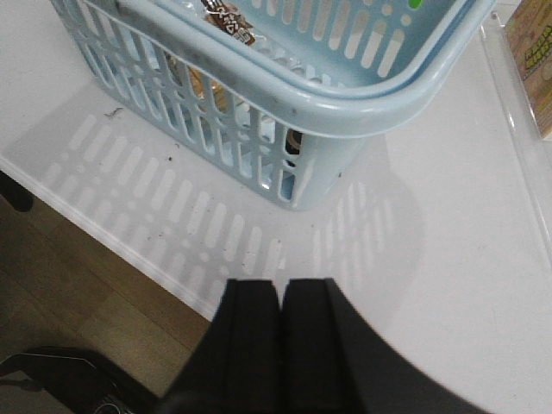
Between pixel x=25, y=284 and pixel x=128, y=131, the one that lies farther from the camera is pixel x=25, y=284.
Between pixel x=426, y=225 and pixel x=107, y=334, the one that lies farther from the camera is pixel x=107, y=334.
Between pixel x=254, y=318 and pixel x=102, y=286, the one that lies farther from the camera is pixel x=102, y=286.
